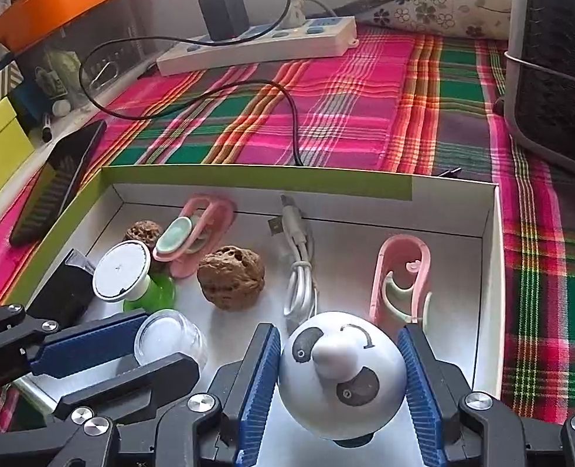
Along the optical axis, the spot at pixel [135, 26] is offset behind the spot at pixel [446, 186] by 36.8 centimetres.
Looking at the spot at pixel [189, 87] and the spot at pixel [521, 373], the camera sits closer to the spot at pixel [521, 373].
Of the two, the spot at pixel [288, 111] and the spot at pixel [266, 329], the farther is the spot at pixel [288, 111].
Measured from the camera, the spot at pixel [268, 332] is 11.2 centimetres away.
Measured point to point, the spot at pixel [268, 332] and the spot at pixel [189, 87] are 34.7 centimetres apart.
